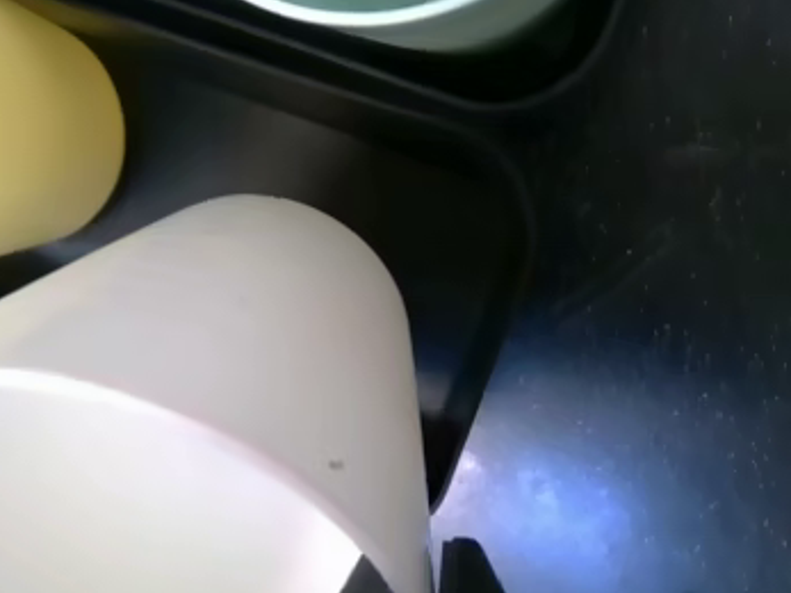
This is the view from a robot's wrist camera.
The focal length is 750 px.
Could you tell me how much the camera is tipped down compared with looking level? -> 75°
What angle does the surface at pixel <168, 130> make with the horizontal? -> 3°
